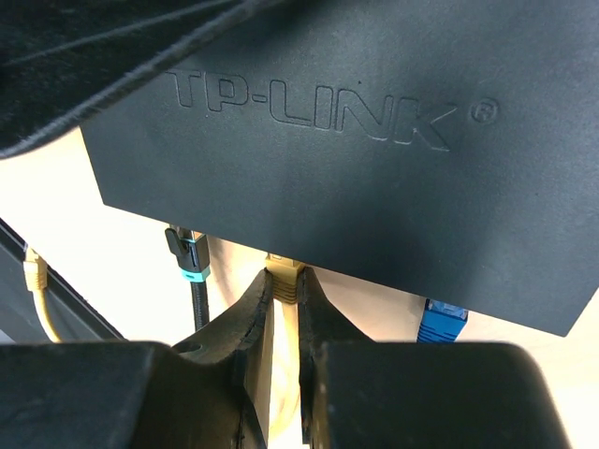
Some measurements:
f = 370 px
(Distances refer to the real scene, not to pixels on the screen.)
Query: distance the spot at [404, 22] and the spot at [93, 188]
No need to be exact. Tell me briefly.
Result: The distance is about 17 cm.
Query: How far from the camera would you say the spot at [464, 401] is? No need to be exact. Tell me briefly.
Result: It's 3 cm away.
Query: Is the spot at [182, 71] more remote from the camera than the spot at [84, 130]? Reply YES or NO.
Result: NO
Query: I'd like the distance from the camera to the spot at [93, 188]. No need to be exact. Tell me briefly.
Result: It's 18 cm away.
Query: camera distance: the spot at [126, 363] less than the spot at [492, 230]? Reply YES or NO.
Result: YES
